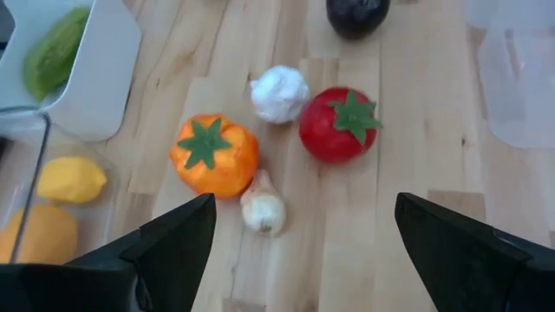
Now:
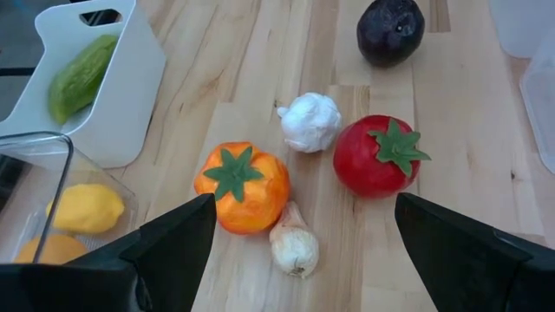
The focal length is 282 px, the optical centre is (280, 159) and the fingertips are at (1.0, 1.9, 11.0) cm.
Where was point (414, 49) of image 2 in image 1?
[380, 22]
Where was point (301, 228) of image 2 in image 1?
[269, 193]
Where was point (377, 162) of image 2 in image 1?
[335, 131]
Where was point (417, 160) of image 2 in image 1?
[373, 128]
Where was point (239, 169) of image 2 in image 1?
[210, 139]
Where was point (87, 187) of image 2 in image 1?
[69, 160]
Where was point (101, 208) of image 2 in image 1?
[83, 179]
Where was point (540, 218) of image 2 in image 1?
[483, 179]
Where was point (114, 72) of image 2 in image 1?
[87, 47]
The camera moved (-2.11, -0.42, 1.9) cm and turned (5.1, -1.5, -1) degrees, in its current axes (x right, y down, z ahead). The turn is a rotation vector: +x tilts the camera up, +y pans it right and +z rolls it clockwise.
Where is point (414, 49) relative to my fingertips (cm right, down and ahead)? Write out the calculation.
In image 1: (380, 22)
Lens distortion: small
With the camera's turn undone = (380, 22) rotated by (-5.1, 1.5, 1) degrees = (387, 52)
Disparity in x = 387 − 414 = -27 px
Pixels from centre = 387 − 280 = 107 px
Depth = (focal length × move right − pixels from centre × move ahead) / disparity = (282 × (-2.11) − 107 × 1.9) / (-27) = (-595.02 − 203.3) / (-27) = -798.32 / (-27) = 29.6 cm
Right of the camera = (x − centre x) × depth / focal length = (414 − 280) × 29.6 / 282 = 14.1 cm
Down from the camera = (y − centre y) × depth / focal length = (49 − 159) × 29.6 / 282 = -11.5 cm
From the fingertips = (right, down, depth) − fingertips = (14.1, -11.5, 29.6) − (1.0, 1.9, 11.0) = (13.1, -13.4, 18.6) cm
Between the fingers? no
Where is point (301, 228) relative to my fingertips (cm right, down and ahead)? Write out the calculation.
In image 1: (269, 193)
Lens distortion: small
With the camera's turn undone = (269, 193) rotated by (-5.1, 1.5, 1) degrees = (275, 219)
Disparity in x = 275 − 301 = -26 px
Pixels from centre = 275 − 280 = -5 px
Depth = (focal length × move right − pixels from centre × move ahead) / disparity = (282 × (-2.11) − (-5) × 1.9) / (-26) = (-595.02 − (-9.5)) / (-26) = -585.52 / (-26) = 22.5 cm
Right of the camera = (x − centre x) × depth / focal length = (301 − 280) × 22.5 / 282 = 1.7 cm
Down from the camera = (y − centre y) × depth / focal length = (228 − 159) × 22.5 / 282 = 5.5 cm
From the fingertips = (right, down, depth) − fingertips = (1.7, 5.5, 22.5) − (1.0, 1.9, 11.0) = (0.7, 3.6, 11.5) cm
Between the fingers? no
